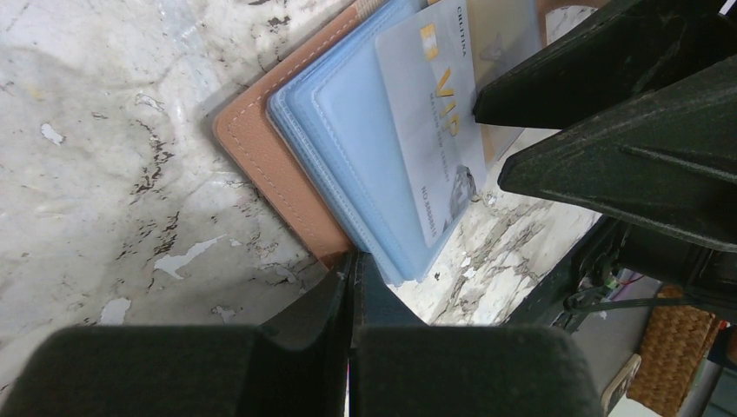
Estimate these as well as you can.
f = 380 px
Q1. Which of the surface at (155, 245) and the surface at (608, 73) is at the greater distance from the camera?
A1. The surface at (608, 73)

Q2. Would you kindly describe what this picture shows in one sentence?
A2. A black gripper is positioned over a brownish-pink card holder with pale blue plastic sleeves and a silver VIP card, lying on a worn, marble-patterned surface.

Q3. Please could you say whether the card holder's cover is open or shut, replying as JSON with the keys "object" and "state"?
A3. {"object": "card holder", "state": "open"}

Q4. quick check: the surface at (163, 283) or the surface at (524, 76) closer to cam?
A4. The surface at (163, 283)

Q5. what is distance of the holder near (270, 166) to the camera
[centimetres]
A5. 11.2 centimetres

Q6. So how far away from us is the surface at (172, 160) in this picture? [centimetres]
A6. 10.1 centimetres

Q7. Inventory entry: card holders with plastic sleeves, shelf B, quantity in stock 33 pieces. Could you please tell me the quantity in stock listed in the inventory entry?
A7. 33 pieces

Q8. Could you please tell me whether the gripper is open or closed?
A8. It is open

